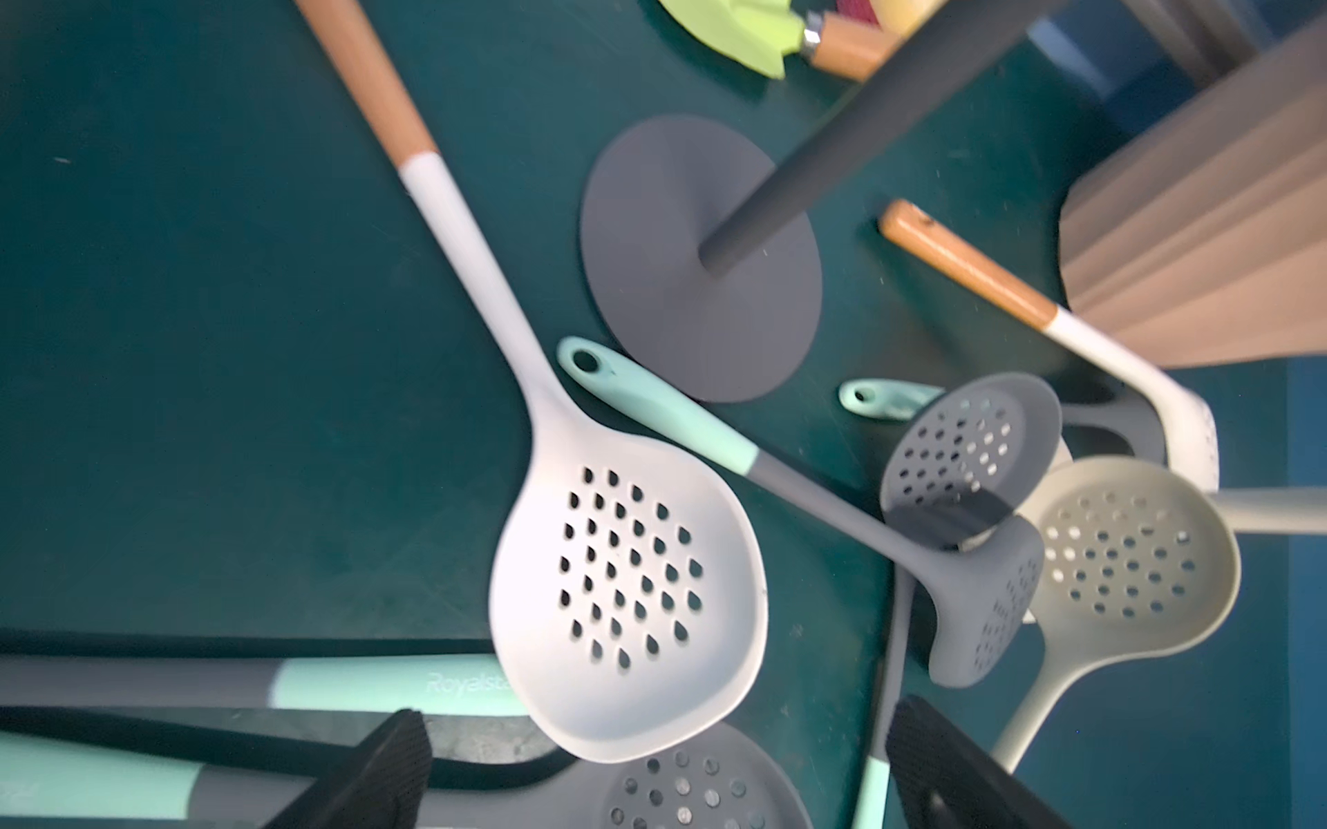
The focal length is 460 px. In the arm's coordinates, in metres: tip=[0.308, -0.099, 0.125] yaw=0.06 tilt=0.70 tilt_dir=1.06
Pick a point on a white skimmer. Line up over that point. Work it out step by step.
White skimmer: at (623, 611)
Spot straight below the gripper: (550, 605)
Gap right in the picture ≈ 0.026 m
Gap up in the picture ≈ -0.002 m
Picture right, in the arm's axes = (cos(yaw), sin(yaw)) = (cos(0.06), sin(0.06)) = (0.998, 0.060)
Picture up, in the arm's axes = (-sin(yaw), cos(yaw)) = (-0.060, 0.998)
Move = gap right × picture right + gap up × picture up = 0.026 × (0.998, 0.060) + (-0.002) × (-0.060, 0.998) = (0.026, 0.000) m
Goal = tip + move = (0.308, -0.099) + (0.026, 0.000) = (0.334, -0.099) m
Length of the move = √(0.026² + 0.000²) = 0.026 m
Lined up already (within 0.02 m)? 0.026 ≥ 0.02, so no
